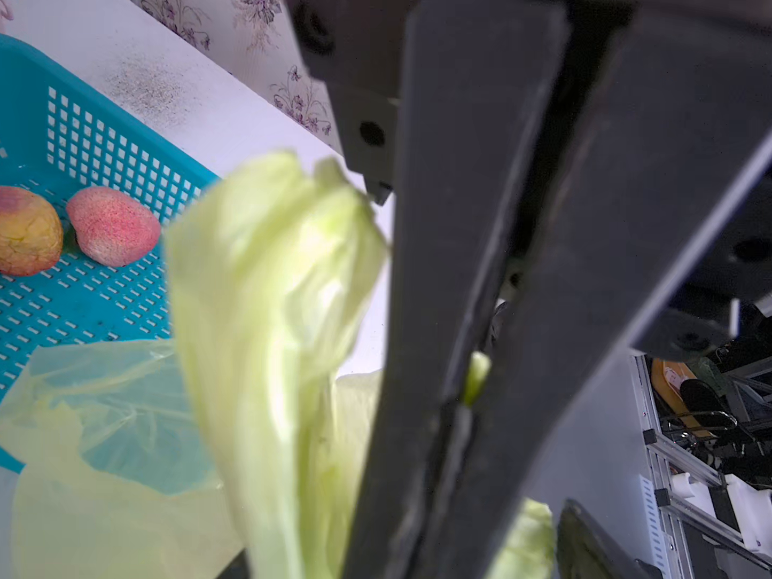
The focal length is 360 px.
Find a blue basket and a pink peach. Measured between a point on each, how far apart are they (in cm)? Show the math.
Blue basket: at (19, 125), depth ~ 34.4 cm
Pink peach: at (115, 225), depth ~ 33.4 cm
Difference across the image ~ 13.7 cm
Depth difference = 34.4 - 33.4 = 1.0 cm
Total distance = sqrt(difference across the image**2 + depth difference**2) = sqrt(13.7**2 + 1.0**2) = 13.7 cm
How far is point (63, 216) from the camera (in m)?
0.37
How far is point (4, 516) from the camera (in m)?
0.26
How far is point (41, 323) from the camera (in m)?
0.32
